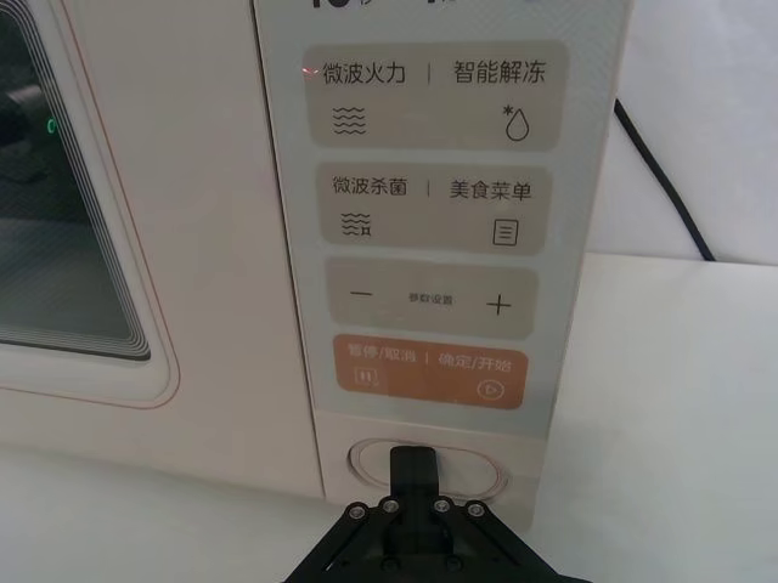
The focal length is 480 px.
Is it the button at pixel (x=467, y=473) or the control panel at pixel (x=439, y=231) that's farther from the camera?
That would be the button.

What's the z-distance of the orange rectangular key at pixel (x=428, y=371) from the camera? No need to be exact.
The depth is 0.15 m.

